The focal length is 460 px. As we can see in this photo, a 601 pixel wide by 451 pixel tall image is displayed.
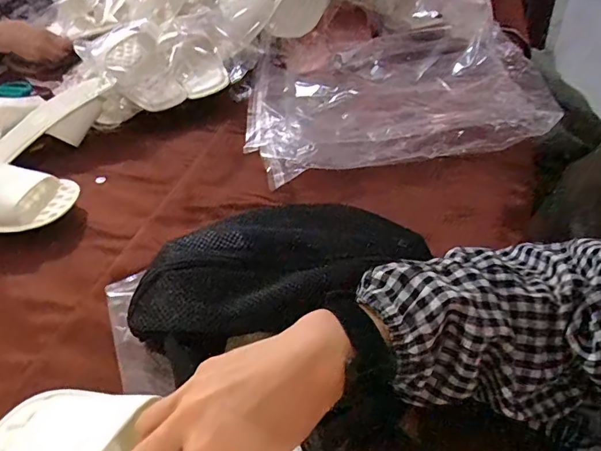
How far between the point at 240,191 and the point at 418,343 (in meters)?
0.34

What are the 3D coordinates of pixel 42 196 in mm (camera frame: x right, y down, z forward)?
(-315, -36, 564)

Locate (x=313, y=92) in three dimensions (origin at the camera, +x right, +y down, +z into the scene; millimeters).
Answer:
(19, -192, 666)

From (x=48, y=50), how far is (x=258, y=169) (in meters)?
0.58

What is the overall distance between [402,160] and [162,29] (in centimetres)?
48.2

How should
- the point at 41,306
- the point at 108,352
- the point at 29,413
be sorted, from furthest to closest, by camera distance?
the point at 41,306
the point at 108,352
the point at 29,413

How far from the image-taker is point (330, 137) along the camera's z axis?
1.942ft

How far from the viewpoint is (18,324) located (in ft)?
1.47

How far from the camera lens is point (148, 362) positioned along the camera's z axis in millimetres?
407

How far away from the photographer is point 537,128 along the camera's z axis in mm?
565

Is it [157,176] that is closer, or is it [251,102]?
[157,176]

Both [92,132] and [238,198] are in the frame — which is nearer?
[238,198]

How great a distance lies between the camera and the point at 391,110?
62.6cm

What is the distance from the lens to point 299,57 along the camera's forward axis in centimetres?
75.6

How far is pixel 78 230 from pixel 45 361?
178 millimetres

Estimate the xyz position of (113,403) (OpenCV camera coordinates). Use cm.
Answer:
(-14.1, 13.5, 34.9)

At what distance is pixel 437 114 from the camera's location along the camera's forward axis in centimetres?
59.4

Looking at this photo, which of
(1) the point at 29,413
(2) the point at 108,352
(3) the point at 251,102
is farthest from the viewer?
(3) the point at 251,102

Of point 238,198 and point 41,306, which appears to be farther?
point 238,198

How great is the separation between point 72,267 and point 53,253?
1.51 inches

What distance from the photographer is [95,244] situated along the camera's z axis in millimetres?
524

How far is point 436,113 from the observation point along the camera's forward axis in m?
0.60

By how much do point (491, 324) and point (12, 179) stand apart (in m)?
0.55
